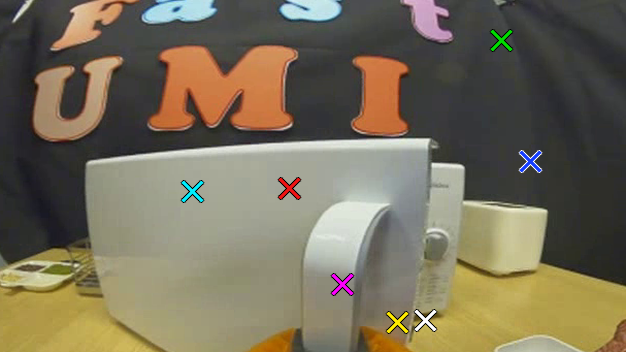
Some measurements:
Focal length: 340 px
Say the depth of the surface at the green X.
111.8cm
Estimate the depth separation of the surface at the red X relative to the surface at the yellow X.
2.6cm
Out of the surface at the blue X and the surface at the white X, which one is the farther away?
the surface at the blue X
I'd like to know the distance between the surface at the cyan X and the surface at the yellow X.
14.7cm
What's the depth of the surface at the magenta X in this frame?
11.6cm
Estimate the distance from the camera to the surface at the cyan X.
19.8cm
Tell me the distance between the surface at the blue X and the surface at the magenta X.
121.1cm
